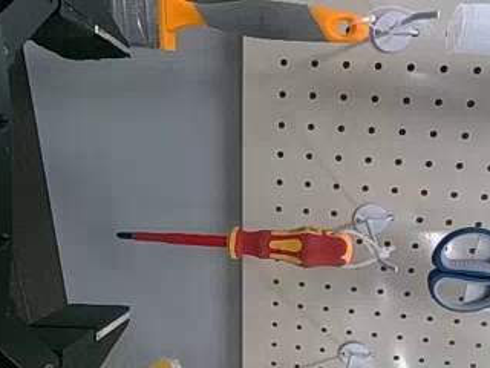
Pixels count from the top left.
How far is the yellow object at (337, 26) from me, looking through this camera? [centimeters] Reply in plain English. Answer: That's 22.6 cm.
